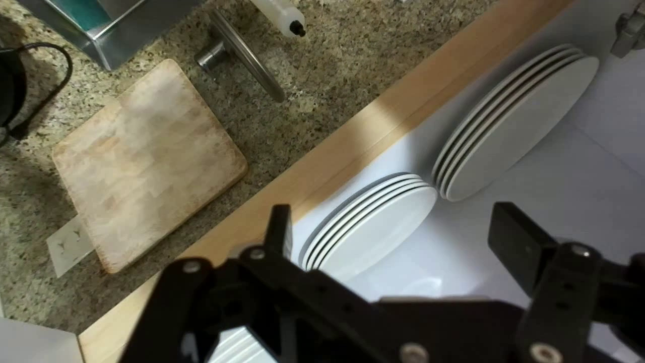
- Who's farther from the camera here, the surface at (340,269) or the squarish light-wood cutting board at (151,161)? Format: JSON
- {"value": "squarish light-wood cutting board at (151,161)"}
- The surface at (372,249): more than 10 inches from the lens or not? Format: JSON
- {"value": true}
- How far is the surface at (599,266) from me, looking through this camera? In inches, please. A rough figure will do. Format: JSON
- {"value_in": 4}
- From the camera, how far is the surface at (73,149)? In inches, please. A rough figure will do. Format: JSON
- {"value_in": 34}
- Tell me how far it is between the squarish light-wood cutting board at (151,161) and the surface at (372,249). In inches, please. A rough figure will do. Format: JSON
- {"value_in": 21}
